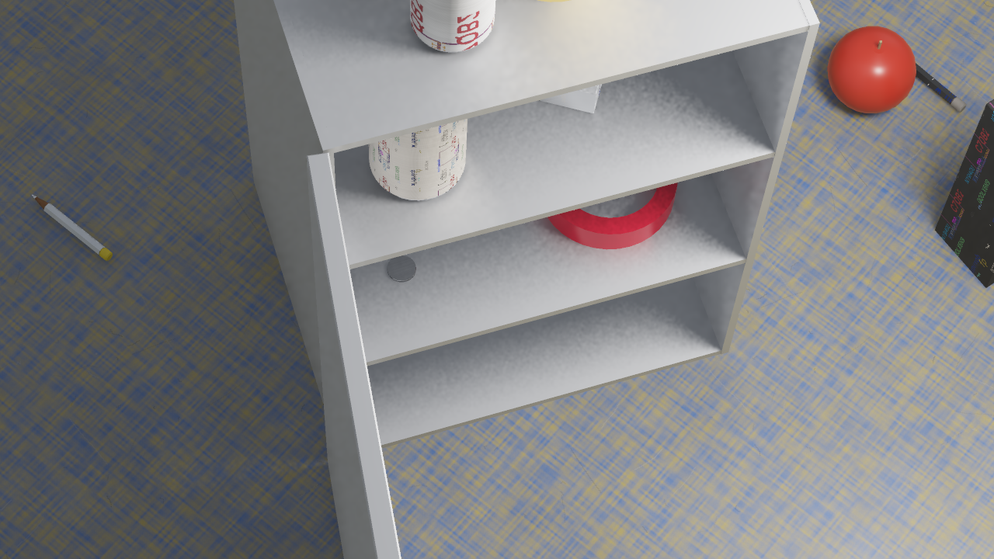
- Depth to the coin near [401, 269], please.
- 182 cm
- Give the 3D distance separating the pencil near [74, 229] and the spot at pixel [282, 155].
- 33 cm
- What's the camera's distance to the pencil near [74, 229]?
- 201 cm
- Please verify whether the lens is less than 300 cm from the spot at pixel [516, 385].
- yes
- How far does the camera sit from the spot at pixel [338, 196]?
- 167 cm
- What depth would a depth sensor at the camera report for the spot at pixel [282, 155]?
- 175 cm
- Estimate depth: the spot at pixel [516, 409].
- 196 cm
- Could you tell me how far apart the spot at pixel [902, 49] and the coin near [401, 269] really are?
- 50 cm
